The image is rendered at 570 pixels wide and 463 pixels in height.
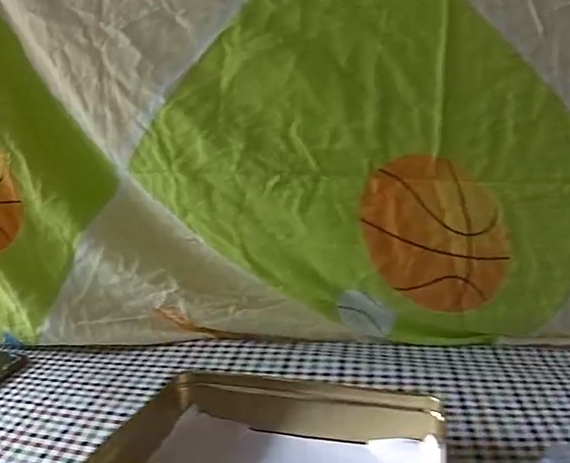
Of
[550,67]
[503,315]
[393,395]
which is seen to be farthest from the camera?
[503,315]

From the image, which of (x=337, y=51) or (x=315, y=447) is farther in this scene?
(x=337, y=51)

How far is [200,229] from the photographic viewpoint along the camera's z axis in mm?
467

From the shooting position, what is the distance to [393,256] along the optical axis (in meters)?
0.441

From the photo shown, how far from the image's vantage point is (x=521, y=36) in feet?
1.294

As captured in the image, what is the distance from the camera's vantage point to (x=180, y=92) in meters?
0.428

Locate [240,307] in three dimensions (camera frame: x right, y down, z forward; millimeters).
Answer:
(-48, 81, 491)

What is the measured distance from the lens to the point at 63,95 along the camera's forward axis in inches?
17.58

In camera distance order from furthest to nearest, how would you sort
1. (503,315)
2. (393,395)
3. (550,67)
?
1. (503,315)
2. (550,67)
3. (393,395)

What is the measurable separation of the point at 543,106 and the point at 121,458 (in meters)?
0.474

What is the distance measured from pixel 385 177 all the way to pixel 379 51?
12.3cm

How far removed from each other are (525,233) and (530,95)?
0.469ft

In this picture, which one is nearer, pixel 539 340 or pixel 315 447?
pixel 315 447

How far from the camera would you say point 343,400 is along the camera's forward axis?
0.300 metres

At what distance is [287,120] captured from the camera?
0.427 m

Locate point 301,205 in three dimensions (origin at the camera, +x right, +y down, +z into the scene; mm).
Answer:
(15, -25, 440)

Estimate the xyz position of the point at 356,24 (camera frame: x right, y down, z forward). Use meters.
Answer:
(0.060, -0.201, 0.407)

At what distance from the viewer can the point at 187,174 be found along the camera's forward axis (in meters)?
0.448

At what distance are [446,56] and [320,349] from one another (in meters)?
0.328

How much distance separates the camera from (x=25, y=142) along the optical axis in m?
0.454

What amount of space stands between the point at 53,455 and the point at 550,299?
50.3 centimetres

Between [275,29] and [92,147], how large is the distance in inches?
8.60

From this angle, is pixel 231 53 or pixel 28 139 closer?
pixel 231 53
